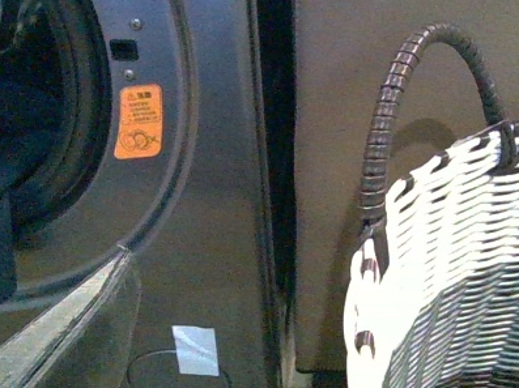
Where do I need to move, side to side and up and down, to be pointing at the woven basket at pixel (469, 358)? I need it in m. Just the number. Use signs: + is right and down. [0.131, 0.292]
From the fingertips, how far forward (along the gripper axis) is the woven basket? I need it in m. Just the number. 0.199
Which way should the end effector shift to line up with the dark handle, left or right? right
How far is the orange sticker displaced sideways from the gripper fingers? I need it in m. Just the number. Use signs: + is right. -0.121
